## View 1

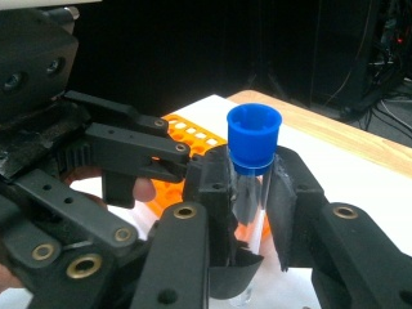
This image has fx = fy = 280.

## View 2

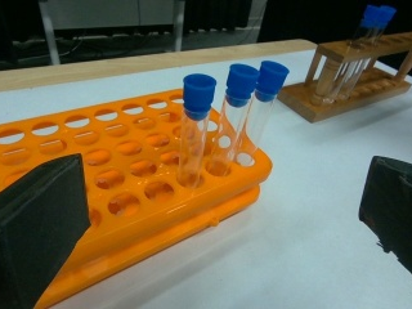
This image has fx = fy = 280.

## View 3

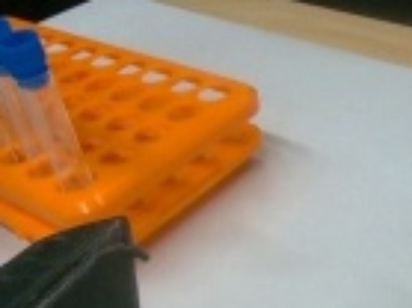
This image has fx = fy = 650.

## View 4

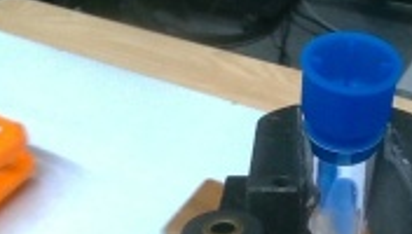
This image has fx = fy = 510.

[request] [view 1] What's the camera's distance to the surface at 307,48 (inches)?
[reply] 54.3 inches
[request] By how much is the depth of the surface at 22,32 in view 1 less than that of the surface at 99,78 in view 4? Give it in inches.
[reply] 14.2 inches
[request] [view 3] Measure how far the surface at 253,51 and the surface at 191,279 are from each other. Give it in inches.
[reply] 9.6 inches
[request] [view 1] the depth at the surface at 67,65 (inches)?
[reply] 5.5 inches
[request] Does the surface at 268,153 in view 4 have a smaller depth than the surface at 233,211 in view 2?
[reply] Yep
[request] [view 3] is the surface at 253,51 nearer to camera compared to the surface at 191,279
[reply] Nope
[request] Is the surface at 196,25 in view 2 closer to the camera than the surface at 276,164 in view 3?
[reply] Nope
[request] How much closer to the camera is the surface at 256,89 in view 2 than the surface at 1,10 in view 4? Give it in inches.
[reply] 19.3 inches
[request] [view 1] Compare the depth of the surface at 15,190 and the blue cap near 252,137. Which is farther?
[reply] The surface at 15,190
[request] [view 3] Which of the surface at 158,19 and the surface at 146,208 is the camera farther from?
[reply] The surface at 158,19
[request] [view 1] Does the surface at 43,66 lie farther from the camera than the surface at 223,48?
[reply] Nope
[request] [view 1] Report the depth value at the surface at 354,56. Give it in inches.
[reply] 50.5 inches
